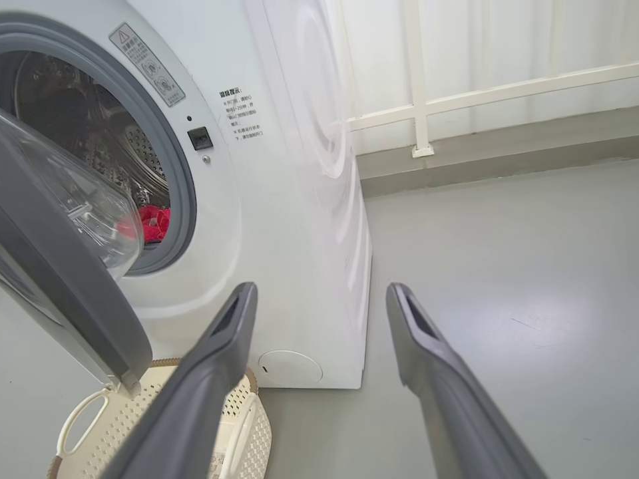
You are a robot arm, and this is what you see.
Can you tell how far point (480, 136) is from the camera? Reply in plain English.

Its depth is about 126.9 cm.

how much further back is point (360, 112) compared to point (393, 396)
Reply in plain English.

Just about 68.5 cm.

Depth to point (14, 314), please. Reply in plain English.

Somewhere near 117.3 cm.

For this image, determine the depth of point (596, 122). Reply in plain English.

That's 113.7 cm.

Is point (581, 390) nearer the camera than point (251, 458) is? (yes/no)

No

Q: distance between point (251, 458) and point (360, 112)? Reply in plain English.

Estimated: 114.0 cm.

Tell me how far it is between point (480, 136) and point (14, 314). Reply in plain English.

It's about 189.7 cm.

